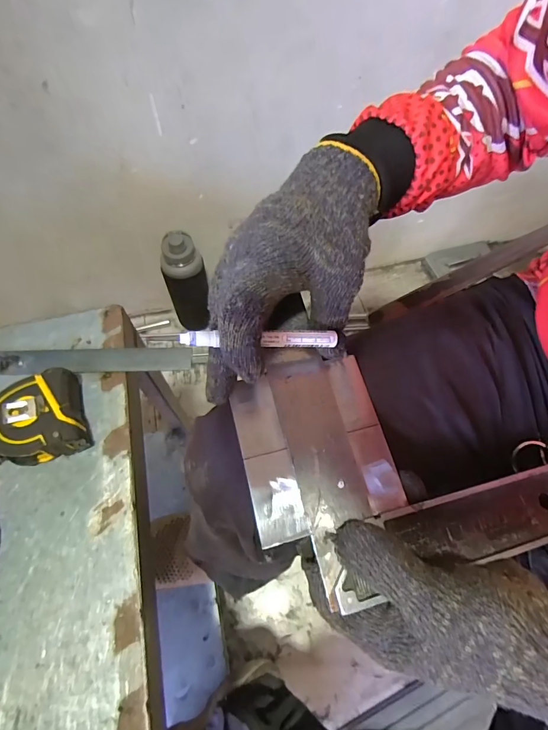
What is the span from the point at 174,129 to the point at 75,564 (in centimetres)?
65.3

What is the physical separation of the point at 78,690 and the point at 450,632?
24.8cm

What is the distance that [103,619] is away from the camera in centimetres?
27.3

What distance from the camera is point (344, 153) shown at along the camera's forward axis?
0.806 ft

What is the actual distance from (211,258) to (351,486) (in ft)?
2.595

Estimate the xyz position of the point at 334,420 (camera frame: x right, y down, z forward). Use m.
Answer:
(0.043, 0.040, 0.266)

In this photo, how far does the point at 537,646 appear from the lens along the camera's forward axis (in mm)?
183

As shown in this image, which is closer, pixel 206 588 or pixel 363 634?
pixel 363 634

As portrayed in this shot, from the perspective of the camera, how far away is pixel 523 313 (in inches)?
13.21

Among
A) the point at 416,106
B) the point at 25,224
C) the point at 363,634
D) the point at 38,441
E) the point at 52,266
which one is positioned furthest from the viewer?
the point at 52,266

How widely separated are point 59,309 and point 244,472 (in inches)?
33.95

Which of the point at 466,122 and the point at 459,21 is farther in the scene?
the point at 459,21

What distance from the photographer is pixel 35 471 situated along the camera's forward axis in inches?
12.51

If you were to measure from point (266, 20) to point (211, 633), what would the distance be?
38.04 inches

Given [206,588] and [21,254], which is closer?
[206,588]

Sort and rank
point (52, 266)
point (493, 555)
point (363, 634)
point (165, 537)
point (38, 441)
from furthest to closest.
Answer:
point (52, 266) > point (165, 537) > point (38, 441) > point (493, 555) > point (363, 634)

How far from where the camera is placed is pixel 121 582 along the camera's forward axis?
28.4 centimetres

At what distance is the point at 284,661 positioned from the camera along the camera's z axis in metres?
0.697

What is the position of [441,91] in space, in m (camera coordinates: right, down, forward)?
(0.124, -0.202, 0.277)

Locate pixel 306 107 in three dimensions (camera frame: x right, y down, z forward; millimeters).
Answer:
(59, -471, 686)

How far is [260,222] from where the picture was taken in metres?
0.245

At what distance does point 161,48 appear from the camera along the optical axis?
555 mm
